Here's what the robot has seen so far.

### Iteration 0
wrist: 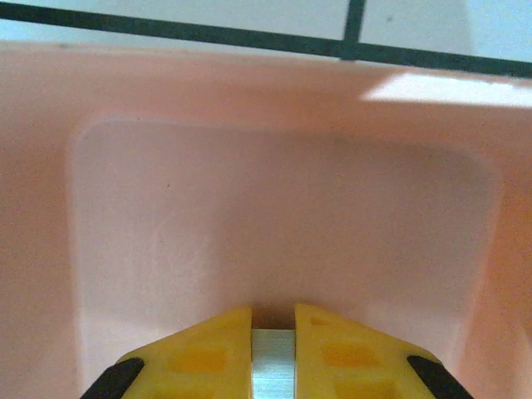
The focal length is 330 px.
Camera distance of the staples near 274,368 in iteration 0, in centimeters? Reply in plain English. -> The staples near 274,368 in iteration 0 has a depth from the camera of 9.2 centimetres.

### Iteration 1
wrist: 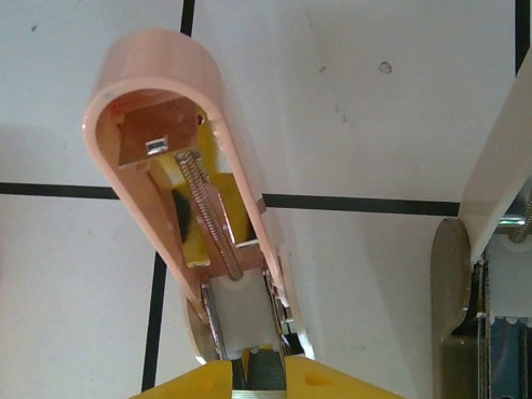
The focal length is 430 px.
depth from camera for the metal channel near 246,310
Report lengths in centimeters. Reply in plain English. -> The distance between the lens and the metal channel near 246,310 is 9.7 centimetres.

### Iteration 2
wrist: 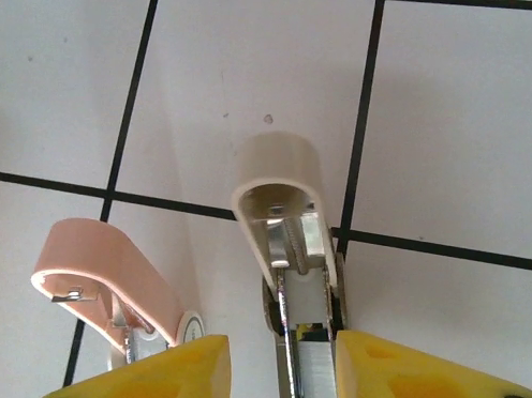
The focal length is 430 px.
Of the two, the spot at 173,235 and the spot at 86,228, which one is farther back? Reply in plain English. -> Comparing how far the spot at 173,235 and the spot at 86,228 are from the camera, the farther is the spot at 173,235.

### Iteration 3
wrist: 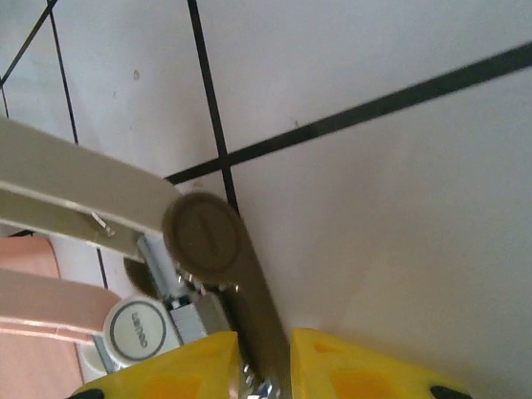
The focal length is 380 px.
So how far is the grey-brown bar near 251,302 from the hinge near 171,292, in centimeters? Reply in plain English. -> The distance separating the grey-brown bar near 251,302 and the hinge near 171,292 is roughly 2.2 centimetres.
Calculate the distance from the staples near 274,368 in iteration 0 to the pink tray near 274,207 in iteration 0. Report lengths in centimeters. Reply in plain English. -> The 3D distance between the staples near 274,368 in iteration 0 and the pink tray near 274,207 in iteration 0 comes to 4.6 centimetres.
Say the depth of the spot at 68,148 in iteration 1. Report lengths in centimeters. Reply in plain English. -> Along the camera's viewing axis, the spot at 68,148 in iteration 1 is 13.7 centimetres out.

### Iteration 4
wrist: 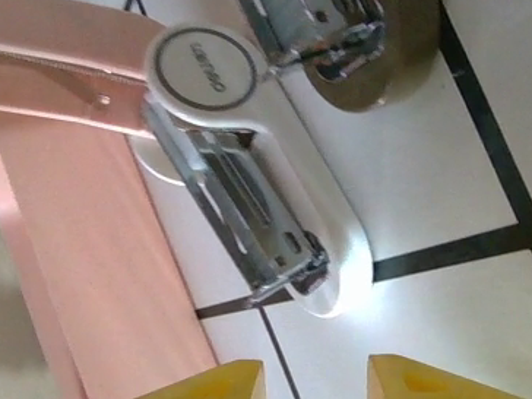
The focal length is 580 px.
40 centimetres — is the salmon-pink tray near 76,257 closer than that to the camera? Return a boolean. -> true

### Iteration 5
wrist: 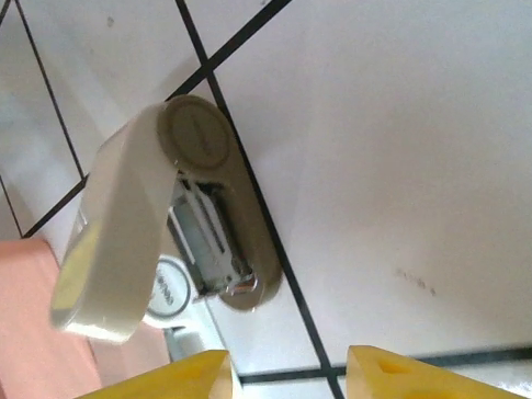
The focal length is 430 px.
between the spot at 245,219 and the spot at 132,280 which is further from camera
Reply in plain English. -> Of the spot at 245,219 and the spot at 132,280, the more distant from the viewpoint is the spot at 245,219.
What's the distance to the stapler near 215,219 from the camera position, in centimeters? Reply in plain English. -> The estimated depth of the stapler near 215,219 from the camera is 12.4 centimetres.
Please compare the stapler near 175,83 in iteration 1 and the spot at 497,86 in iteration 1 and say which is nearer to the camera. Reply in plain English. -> For the stapler near 175,83 in iteration 1 versus the spot at 497,86 in iteration 1, closer to the camera is the stapler near 175,83 in iteration 1.
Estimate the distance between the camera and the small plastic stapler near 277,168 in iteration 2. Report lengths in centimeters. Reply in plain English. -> From where the picture was taken, the small plastic stapler near 277,168 in iteration 2 is about 9.8 centimetres away.
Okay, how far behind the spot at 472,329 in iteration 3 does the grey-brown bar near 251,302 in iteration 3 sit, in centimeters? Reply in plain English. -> Along the optical axis, the grey-brown bar near 251,302 in iteration 3 lies beyond the spot at 472,329 in iteration 3 by 2.9 centimetres.
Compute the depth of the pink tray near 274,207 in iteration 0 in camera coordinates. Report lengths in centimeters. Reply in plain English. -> Along the camera's viewing axis, the pink tray near 274,207 in iteration 0 is 8.8 centimetres out.
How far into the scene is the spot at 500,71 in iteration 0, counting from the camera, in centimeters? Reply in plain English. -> Relative to the camera, the spot at 500,71 in iteration 0 sits at a depth of 7.7 centimetres.
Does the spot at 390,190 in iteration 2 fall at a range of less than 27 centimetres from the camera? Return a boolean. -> true
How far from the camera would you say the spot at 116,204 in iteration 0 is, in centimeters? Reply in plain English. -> The camera is separated from the spot at 116,204 in iteration 0 by 9.0 centimetres.
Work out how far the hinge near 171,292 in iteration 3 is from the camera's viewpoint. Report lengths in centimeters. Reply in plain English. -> The camera is separated from the hinge near 171,292 in iteration 3 by 10.1 centimetres.
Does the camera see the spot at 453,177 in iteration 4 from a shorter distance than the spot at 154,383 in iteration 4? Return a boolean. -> true
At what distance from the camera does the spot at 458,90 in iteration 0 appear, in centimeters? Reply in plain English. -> The distance from the camera to the spot at 458,90 in iteration 0 is 7.7 centimetres.
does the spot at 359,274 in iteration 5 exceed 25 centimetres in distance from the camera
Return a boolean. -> false
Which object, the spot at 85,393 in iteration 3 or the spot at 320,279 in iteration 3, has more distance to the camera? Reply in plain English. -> Of the spot at 85,393 in iteration 3 and the spot at 320,279 in iteration 3, the camera is farther from the spot at 320,279 in iteration 3.
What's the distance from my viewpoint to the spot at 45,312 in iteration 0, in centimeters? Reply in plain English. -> The depth at the spot at 45,312 in iteration 0 is 9.3 centimetres.
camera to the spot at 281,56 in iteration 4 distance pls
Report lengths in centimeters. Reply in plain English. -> The depth of the spot at 281,56 in iteration 4 is 8.7 centimetres.
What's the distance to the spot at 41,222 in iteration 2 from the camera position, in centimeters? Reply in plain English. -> The spot at 41,222 in iteration 2 has a depth from the camera of 18.5 centimetres.
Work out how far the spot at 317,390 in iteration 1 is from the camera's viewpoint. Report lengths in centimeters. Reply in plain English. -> The z-distance from the camera to the spot at 317,390 in iteration 1 is 7.3 centimetres.
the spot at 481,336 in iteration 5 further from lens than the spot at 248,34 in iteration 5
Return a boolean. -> false
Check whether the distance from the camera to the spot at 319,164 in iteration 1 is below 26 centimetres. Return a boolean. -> true
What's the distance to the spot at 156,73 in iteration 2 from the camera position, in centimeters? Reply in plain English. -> The depth at the spot at 156,73 in iteration 2 is 18.6 centimetres.
